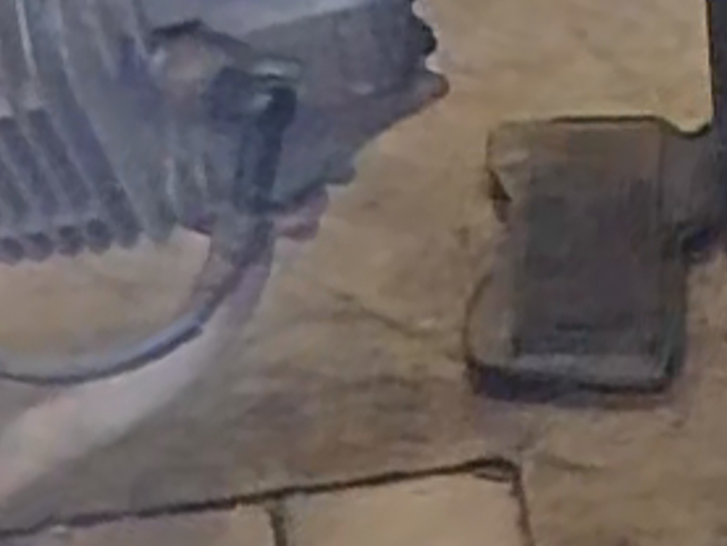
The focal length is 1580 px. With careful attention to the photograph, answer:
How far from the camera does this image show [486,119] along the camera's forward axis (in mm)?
1065

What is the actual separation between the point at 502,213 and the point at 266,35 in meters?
0.474

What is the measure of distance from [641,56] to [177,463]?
1.488 ft

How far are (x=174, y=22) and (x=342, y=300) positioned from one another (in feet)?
1.485

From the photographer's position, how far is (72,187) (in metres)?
0.553

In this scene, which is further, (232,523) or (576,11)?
(576,11)

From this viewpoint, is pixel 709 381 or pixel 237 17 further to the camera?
pixel 709 381

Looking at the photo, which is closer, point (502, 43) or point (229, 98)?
point (229, 98)

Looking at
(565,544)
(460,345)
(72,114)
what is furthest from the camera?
(460,345)

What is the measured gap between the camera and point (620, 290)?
0.907m

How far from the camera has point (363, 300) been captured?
965mm

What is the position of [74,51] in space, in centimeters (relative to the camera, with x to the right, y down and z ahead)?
(-9.2, -7.2, 52.8)

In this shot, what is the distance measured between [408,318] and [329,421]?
3.56 inches

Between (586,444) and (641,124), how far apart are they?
0.814ft

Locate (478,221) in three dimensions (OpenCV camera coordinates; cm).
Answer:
(7.3, -3.2, 99.5)

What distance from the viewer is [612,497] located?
83.4 cm

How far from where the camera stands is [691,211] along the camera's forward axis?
93.9 cm

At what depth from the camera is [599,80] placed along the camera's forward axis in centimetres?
107.9

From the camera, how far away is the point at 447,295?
37.18 inches

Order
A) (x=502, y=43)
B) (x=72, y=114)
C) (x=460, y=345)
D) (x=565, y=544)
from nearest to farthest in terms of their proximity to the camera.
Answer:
1. (x=72, y=114)
2. (x=565, y=544)
3. (x=460, y=345)
4. (x=502, y=43)

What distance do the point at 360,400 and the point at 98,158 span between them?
37.6 centimetres

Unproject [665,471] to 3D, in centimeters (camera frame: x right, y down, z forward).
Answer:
(16.2, 10.7, 84.1)

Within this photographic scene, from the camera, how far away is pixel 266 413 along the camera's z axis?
896 millimetres
